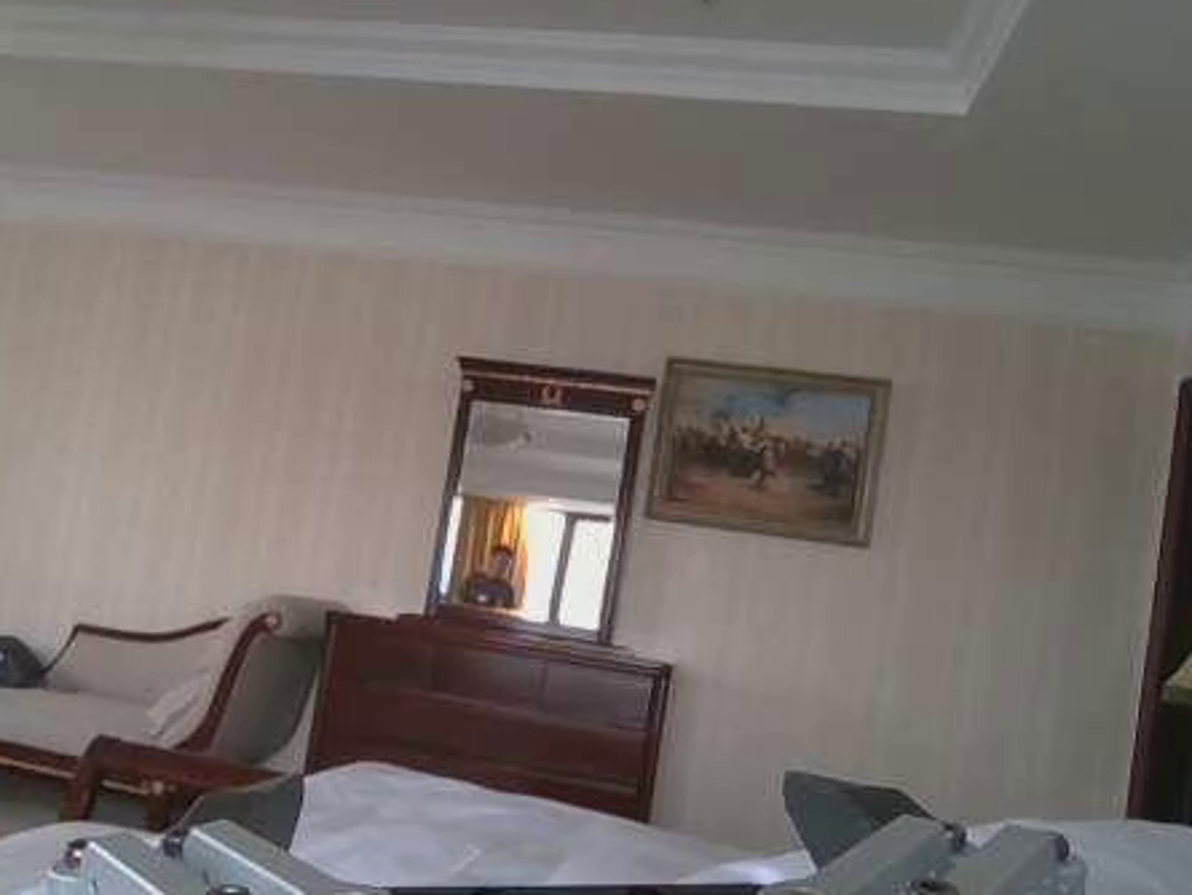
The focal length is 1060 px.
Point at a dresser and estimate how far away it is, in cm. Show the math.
Pixel: (445, 698)
Edge pixels: (318, 685), (660, 737)
Size in the image = sqrt((660 - 318)^2 + (737 - 685)^2) = 346 px
True size: about 109.8 cm
Depth = focal length * true size / size in the image = 1060 * 109.8 / 346 = 336.4 cm
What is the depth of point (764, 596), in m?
3.614
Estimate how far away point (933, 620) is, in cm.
350.9
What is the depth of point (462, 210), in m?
3.881
